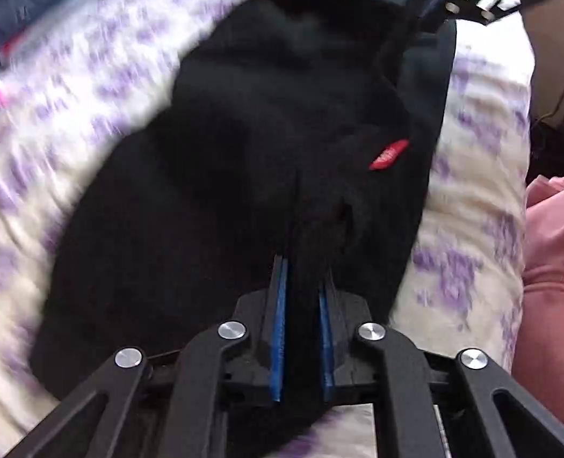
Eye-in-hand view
| point [514, 54] compared to point [108, 307], nearer | Point [108, 307] |
| point [474, 21] compared to point [256, 358], nearer | Point [256, 358] |
| point [129, 23] compared to point [55, 120], nearer | Point [55, 120] |
| camera range to point [142, 326] | 16 cm |
